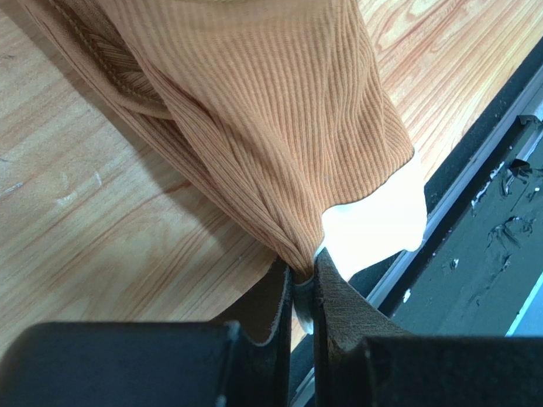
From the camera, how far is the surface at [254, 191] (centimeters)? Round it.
11cm
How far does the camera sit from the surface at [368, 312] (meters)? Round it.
0.08m
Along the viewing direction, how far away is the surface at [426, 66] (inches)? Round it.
7in
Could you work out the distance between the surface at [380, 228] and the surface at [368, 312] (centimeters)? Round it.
7cm
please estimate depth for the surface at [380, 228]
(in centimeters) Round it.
15cm
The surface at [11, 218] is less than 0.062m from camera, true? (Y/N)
N
